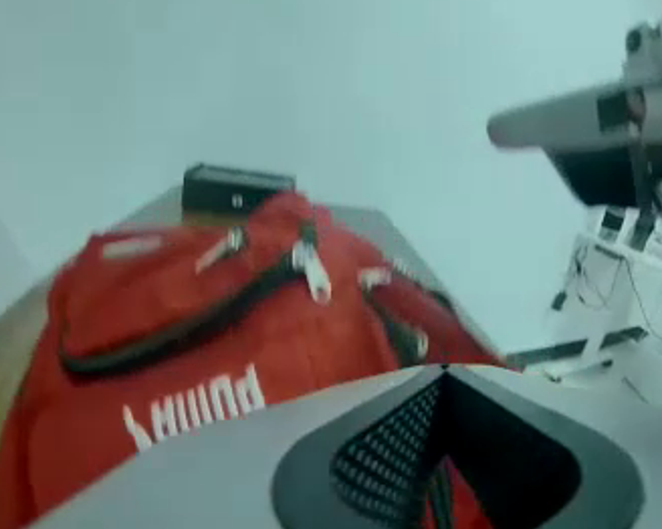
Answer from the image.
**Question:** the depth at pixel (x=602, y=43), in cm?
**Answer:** 67.0 cm

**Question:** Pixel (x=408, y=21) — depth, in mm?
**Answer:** 669 mm

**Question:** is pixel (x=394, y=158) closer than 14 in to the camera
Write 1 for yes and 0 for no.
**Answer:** 0

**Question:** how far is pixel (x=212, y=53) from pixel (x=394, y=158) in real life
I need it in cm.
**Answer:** 57.6 cm

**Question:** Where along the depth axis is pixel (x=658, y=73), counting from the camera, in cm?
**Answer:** 7.6 cm

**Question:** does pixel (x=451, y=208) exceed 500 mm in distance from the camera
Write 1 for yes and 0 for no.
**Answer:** 1

